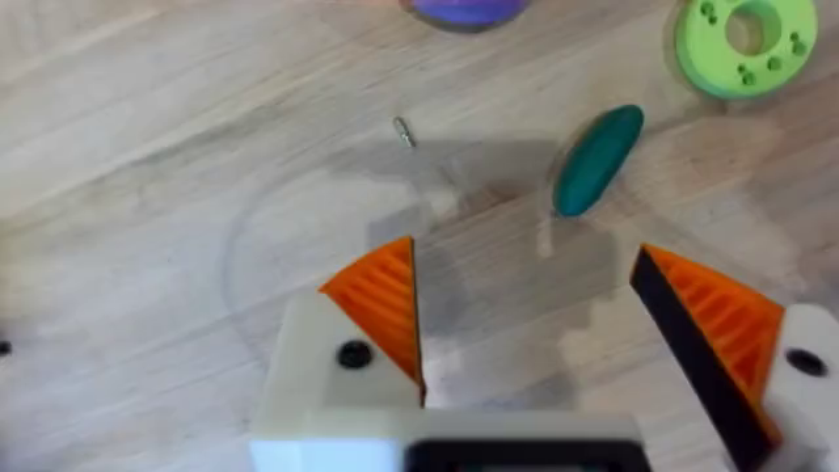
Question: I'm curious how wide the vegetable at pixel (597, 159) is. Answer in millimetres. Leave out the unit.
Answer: 34

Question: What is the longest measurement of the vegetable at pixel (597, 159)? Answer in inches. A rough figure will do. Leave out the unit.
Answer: 4

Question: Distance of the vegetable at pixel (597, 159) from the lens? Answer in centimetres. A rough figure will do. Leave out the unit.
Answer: 33

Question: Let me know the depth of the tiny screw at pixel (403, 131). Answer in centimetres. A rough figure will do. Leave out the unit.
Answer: 36

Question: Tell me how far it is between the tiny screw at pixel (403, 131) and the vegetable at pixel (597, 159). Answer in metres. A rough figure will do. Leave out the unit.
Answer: 0.14

